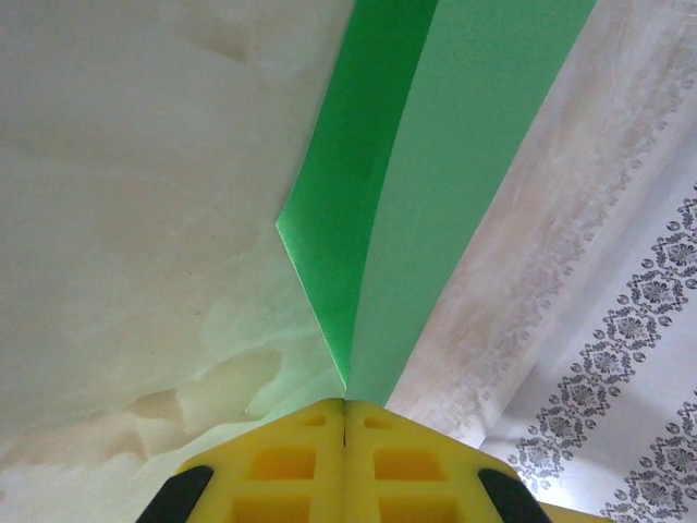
1. Report the depth value at the paper at [436, 163]. Give it in meters. Return JSON.
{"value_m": 0.117}
2. Of point [230, 122] and point [552, 355], which has the smaller depth? Return JSON.
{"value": "point [230, 122]"}
3. Does the camera see point [513, 405] at a greater distance than point [633, 19]? Return JSON.
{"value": true}
